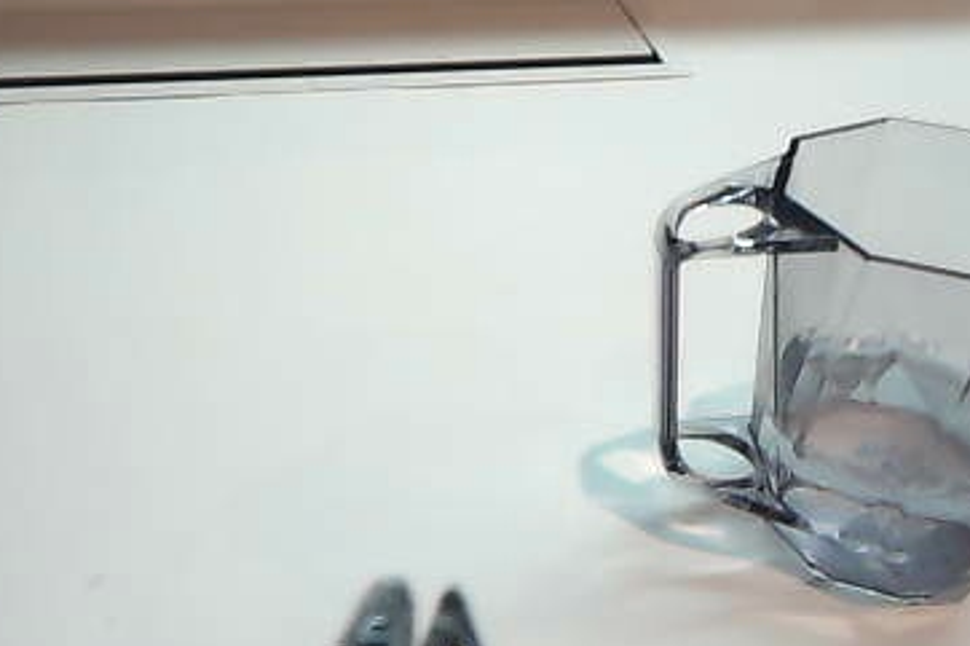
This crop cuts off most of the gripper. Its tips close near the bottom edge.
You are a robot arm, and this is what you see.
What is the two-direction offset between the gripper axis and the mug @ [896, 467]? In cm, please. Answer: Right by 9.2cm, then down by 12.6cm
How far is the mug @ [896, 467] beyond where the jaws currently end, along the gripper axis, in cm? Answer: 15.1cm
